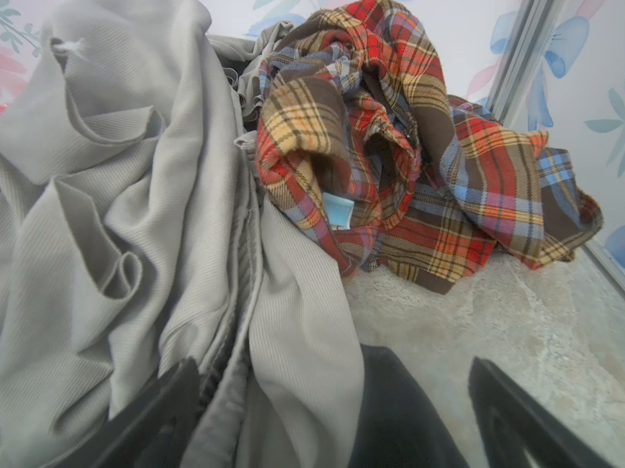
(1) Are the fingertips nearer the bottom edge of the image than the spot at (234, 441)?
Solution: no
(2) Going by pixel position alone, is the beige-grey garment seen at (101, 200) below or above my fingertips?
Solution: above
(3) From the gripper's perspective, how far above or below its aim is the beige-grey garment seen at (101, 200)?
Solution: up: 1.6 inches
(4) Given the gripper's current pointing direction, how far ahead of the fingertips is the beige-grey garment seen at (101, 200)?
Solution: 1.6 inches
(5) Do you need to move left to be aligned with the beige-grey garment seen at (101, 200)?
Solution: yes
